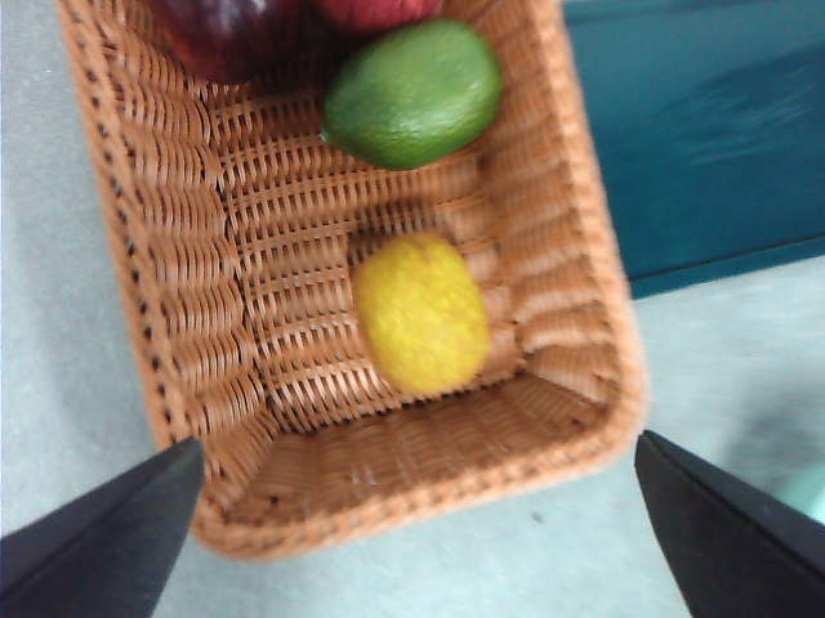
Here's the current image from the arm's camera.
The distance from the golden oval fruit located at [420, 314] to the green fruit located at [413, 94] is 0.09 m.
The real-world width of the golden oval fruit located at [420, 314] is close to 0.06 m.
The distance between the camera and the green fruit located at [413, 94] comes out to 0.24 m.
